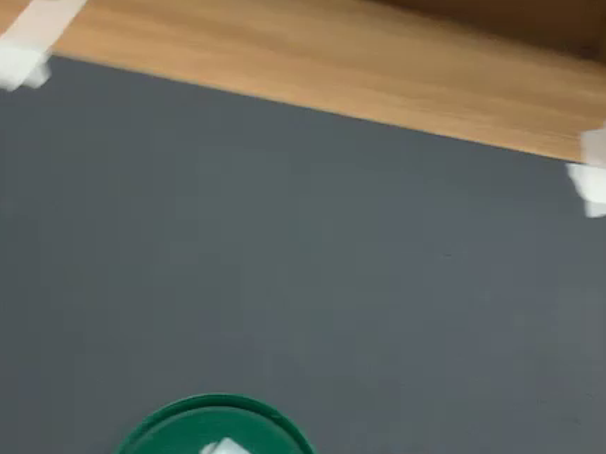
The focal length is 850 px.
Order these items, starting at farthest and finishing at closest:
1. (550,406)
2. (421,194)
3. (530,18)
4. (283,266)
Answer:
(530,18)
(421,194)
(283,266)
(550,406)

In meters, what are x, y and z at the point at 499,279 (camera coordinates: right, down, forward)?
(0.103, 0.027, 0.444)

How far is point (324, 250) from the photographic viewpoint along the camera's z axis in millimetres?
444

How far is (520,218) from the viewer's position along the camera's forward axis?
47.7 cm

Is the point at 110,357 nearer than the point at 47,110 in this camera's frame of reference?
Yes

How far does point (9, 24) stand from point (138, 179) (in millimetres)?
161

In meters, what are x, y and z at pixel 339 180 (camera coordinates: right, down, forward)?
(0.021, -0.026, 0.482)

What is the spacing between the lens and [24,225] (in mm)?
434

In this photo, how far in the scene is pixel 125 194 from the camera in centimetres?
45.5

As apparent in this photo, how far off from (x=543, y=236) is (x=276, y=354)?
17.1 cm

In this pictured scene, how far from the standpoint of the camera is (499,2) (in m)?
0.592

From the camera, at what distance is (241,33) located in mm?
568

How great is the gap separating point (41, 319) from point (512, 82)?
0.339 m

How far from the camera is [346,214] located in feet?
1.523

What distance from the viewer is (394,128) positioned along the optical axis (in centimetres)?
51.9

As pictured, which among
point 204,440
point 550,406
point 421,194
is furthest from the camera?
point 421,194

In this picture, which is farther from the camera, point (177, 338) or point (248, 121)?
point (248, 121)

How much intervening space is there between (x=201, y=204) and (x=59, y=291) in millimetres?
88

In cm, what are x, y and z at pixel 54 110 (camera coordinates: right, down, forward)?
(-14.2, -6.7, 49.5)

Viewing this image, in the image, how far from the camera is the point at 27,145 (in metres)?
0.473

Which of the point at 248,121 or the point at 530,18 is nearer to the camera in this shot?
the point at 248,121

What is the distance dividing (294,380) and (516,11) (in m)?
0.338

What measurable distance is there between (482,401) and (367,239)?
0.107 metres
